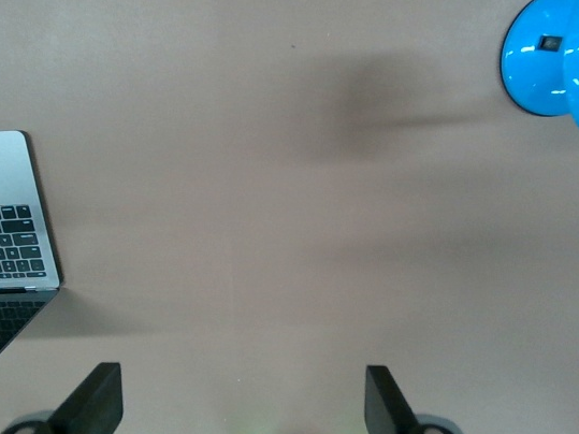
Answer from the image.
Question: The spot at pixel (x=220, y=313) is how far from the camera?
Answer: 578 millimetres

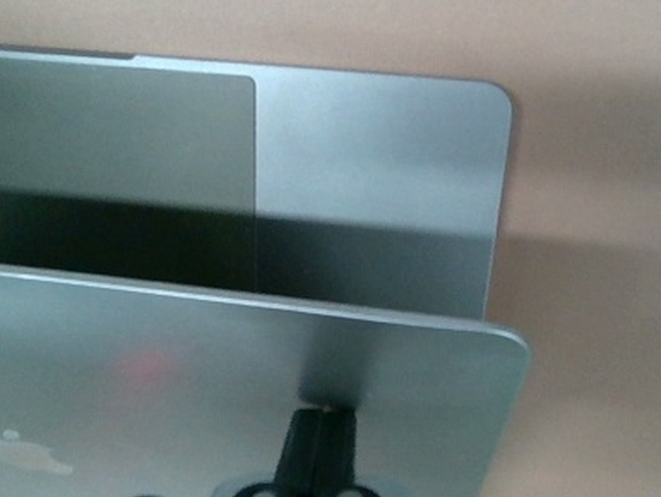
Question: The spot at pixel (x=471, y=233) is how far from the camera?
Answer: 225 millimetres

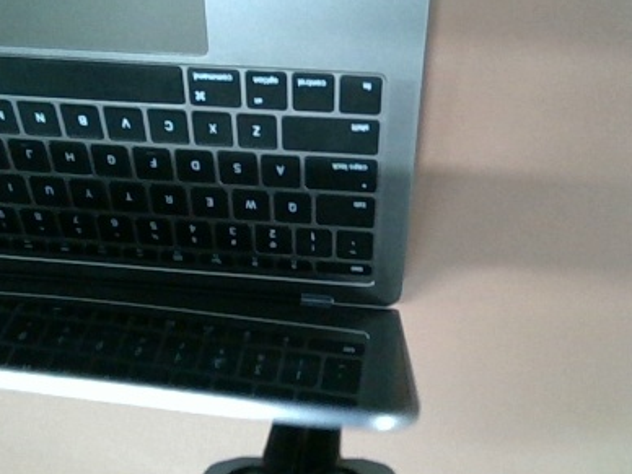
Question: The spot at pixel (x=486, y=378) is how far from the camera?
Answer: 341 millimetres

